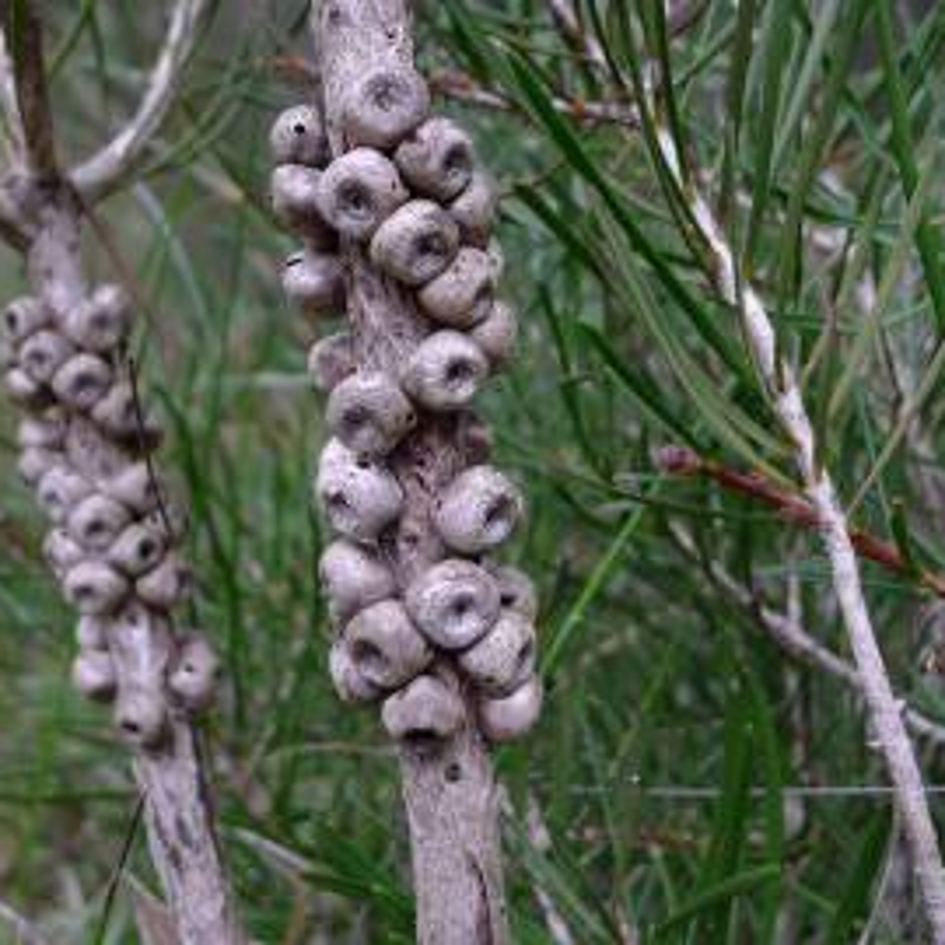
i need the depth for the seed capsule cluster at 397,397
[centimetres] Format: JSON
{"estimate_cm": 15.4}
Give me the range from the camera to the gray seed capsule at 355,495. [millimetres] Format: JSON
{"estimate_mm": 155}
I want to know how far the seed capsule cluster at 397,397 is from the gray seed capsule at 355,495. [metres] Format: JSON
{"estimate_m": 0.006}
